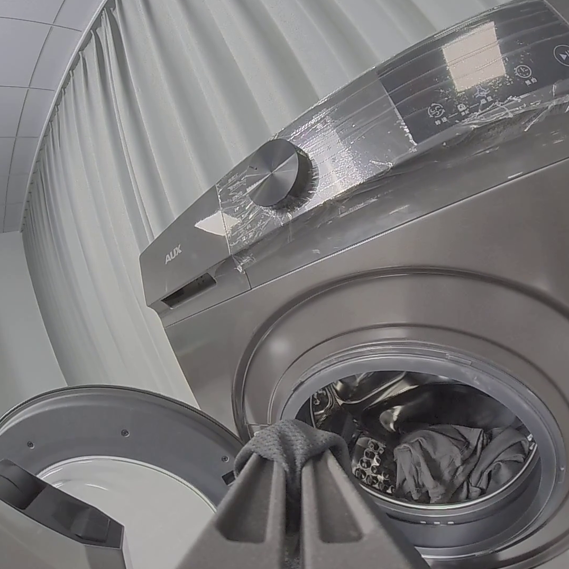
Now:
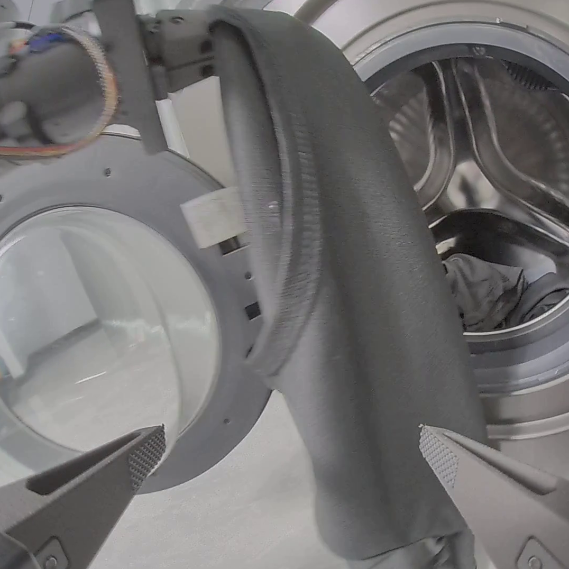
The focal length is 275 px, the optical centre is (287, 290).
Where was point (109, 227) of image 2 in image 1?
[130, 470]
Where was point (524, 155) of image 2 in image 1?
hidden
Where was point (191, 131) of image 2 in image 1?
[183, 357]
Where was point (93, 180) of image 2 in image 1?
[110, 434]
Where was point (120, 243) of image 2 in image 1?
[141, 481]
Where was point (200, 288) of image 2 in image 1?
[209, 507]
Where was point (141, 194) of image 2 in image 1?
[153, 445]
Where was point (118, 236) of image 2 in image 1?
[138, 476]
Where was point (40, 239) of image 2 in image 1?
[71, 476]
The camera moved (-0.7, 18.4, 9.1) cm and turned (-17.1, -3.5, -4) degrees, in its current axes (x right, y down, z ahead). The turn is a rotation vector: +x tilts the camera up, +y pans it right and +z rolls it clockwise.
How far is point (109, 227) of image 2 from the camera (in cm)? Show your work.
Same point in image 1: (130, 470)
Lens distortion: too large to triangulate
Estimated depth ~ 25.0 cm
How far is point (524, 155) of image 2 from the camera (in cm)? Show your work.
Same point in image 1: hidden, so can't triangulate
Estimated depth ~ 32.2 cm
